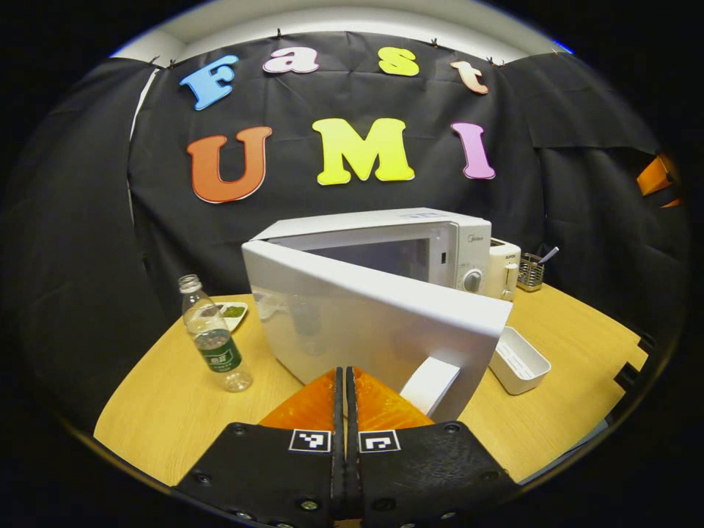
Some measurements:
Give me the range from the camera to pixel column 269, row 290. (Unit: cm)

26.9 centimeters.

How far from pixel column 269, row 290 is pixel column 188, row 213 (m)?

0.622 meters.

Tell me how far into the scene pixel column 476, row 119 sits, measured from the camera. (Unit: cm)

71.1 centimeters.

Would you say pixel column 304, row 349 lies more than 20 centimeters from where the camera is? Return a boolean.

True

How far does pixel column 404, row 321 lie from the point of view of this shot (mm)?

132 millimeters.

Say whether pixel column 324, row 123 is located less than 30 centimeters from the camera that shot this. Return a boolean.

False

